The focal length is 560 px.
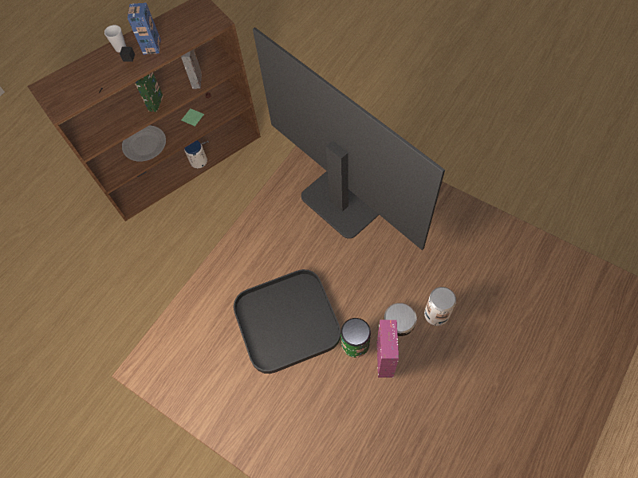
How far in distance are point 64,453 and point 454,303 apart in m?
1.79

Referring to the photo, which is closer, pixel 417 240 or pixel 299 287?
pixel 417 240

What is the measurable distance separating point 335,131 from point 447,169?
1.54 m

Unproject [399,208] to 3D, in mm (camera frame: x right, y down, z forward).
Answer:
(204, -78, 1416)

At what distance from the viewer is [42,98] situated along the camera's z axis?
7.109 feet

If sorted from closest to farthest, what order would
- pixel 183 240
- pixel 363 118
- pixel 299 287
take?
pixel 363 118, pixel 299 287, pixel 183 240

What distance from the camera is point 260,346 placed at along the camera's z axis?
149.0 cm

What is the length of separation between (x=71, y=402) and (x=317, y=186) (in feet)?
4.96

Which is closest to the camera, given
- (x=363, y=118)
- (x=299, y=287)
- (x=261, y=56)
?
(x=363, y=118)

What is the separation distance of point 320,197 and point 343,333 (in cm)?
46.8

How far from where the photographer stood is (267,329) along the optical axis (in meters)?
1.51

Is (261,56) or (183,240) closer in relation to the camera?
(261,56)

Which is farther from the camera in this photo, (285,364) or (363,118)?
(285,364)

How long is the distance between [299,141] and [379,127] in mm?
436

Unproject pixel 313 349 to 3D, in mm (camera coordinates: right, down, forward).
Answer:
(-16, 292, 1480)

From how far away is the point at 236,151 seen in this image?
2.93m

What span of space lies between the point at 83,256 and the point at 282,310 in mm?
1563

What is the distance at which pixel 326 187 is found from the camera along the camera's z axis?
1.70m

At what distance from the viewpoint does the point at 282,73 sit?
4.621 ft

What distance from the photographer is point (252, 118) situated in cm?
285.1

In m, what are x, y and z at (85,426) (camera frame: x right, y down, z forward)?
(-0.971, 0.782, 2.334)

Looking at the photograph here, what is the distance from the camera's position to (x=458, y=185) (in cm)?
277.6

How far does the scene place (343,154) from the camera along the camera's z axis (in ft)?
4.67
